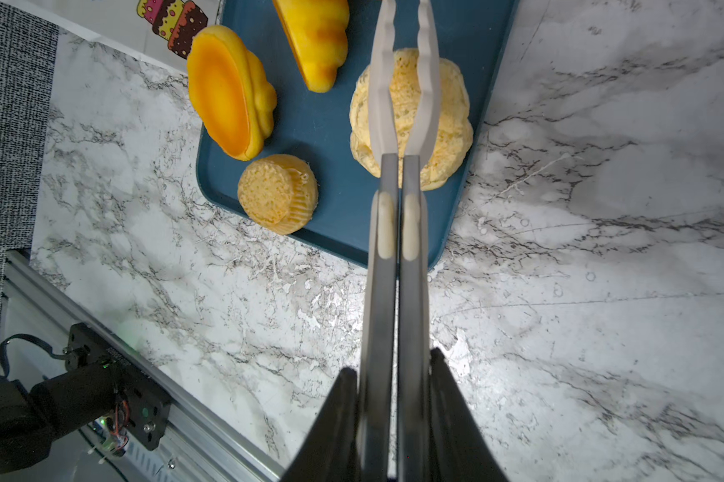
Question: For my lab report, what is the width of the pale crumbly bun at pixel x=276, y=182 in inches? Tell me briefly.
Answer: About 2.6 inches.

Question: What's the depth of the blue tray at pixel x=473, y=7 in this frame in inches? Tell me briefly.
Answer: 8.1 inches from the camera.

